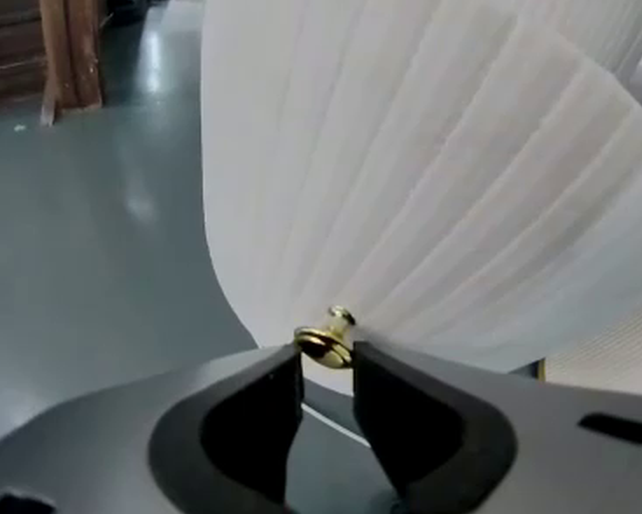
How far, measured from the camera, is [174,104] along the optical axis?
29.97 inches

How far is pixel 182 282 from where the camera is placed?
0.47 meters

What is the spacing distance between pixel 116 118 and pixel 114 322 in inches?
26.25

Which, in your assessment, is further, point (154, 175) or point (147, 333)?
point (154, 175)

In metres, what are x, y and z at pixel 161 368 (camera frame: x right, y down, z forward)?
(-0.257, 0.188, 0.386)

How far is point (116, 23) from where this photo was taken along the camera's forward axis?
1.06 m

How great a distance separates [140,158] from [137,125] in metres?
0.18

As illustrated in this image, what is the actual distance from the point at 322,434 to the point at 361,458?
2.95 inches

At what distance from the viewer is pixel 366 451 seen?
378 mm

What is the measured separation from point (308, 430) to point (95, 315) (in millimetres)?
406

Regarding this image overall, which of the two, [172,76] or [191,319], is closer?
[191,319]

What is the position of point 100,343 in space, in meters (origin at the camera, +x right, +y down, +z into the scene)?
(-0.367, 0.157, 0.366)

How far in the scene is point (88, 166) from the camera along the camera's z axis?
0.52 metres

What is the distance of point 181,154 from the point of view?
0.64 m

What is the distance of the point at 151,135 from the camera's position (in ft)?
2.11

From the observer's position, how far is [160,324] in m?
0.42

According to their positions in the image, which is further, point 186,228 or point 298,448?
point 186,228
